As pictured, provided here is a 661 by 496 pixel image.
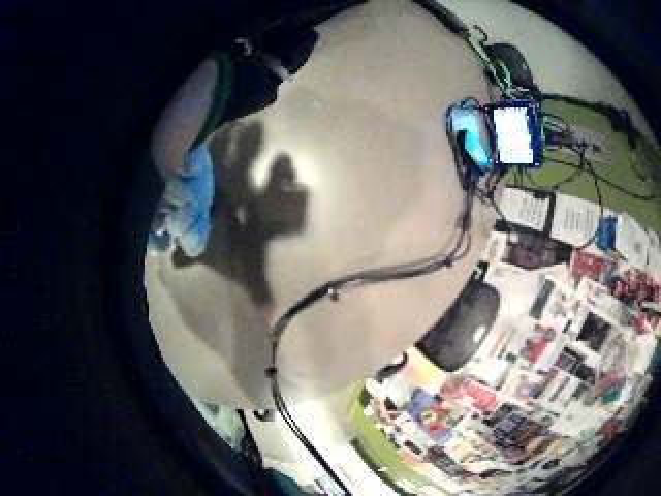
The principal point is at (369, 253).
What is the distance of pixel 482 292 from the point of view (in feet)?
1.94

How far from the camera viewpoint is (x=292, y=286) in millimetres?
126

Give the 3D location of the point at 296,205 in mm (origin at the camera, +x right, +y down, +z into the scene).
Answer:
(-56, -36, 108)

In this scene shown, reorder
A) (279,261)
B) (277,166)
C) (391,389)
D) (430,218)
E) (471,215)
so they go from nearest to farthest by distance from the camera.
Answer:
(277,166), (279,261), (430,218), (471,215), (391,389)

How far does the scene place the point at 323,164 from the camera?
107 mm

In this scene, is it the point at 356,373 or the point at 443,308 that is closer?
the point at 356,373

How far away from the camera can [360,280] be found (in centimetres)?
15.4

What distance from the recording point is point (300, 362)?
155 mm

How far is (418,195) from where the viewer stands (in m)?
0.17

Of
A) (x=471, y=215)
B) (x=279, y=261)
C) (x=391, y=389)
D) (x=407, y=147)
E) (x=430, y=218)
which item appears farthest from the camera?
(x=391, y=389)

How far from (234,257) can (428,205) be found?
208 millimetres

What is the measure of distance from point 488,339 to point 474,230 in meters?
0.75

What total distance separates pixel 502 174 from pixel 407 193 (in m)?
0.30

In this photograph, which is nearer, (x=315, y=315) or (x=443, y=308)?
(x=315, y=315)

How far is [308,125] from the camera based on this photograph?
90 millimetres

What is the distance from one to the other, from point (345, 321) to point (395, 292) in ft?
0.24

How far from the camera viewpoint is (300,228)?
4.54 inches

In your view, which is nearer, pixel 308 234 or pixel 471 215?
pixel 308 234

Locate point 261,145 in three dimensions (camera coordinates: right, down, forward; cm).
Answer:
(-7.5, -7.5, 7.8)

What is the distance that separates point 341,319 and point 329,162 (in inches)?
6.19

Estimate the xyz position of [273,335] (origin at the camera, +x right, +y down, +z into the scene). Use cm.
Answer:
(-9.6, 8.2, 12.7)

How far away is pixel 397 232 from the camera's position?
0.562 ft

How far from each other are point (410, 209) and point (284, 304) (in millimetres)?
162
